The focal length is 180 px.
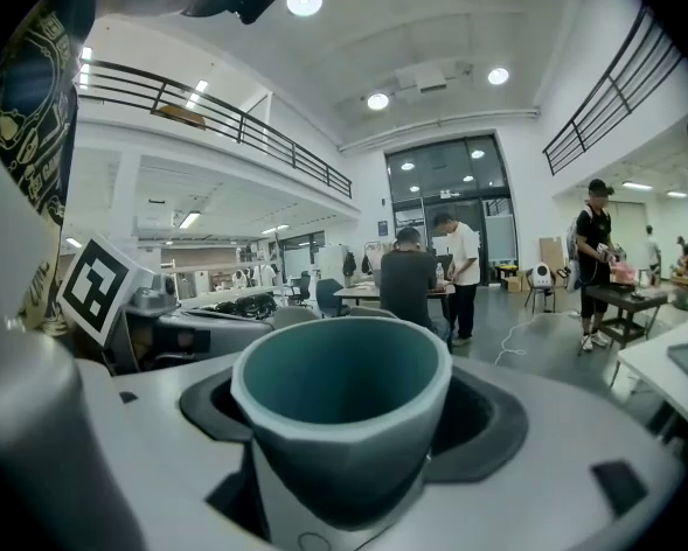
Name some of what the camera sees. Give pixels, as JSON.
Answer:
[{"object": "cup", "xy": [344, 407]}]

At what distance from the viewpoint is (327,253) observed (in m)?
5.57

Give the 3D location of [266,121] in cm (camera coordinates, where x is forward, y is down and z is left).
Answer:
(250.7, -286.5, 145.0)

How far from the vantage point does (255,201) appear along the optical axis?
11.403ft

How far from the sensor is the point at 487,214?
3961mm

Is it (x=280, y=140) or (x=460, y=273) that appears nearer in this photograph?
(x=460, y=273)

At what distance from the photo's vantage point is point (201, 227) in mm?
4167

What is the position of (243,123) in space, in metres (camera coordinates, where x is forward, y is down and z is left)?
(2.068, -2.445, 1.627)

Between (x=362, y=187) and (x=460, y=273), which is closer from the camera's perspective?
(x=460, y=273)

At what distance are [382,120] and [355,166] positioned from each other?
1666 millimetres

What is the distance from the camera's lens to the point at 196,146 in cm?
144.4

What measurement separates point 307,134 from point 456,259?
14.942 feet

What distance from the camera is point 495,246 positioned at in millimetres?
3972

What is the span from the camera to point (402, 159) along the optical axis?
4.82 m

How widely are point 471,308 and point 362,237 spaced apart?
4229 mm

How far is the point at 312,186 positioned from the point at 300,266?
13.147ft

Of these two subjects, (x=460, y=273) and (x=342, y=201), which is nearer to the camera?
(x=460, y=273)

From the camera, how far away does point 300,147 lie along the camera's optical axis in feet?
10.78
